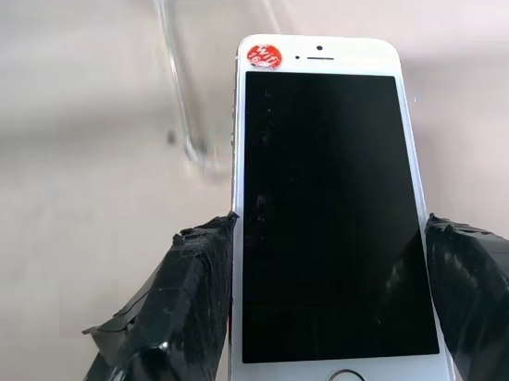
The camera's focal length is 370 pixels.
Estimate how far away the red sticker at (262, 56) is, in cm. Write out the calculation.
True span ~ 1.2 cm
Endpoints: (247, 56), (281, 56)
Apparent span = 281 - 247 = 34 px
Distance = focal length * true span / apparent span = 370 * 1.2 / 34 = 13.1 cm
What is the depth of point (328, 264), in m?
0.097
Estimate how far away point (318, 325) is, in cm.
9.1
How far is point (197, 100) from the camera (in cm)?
16.4
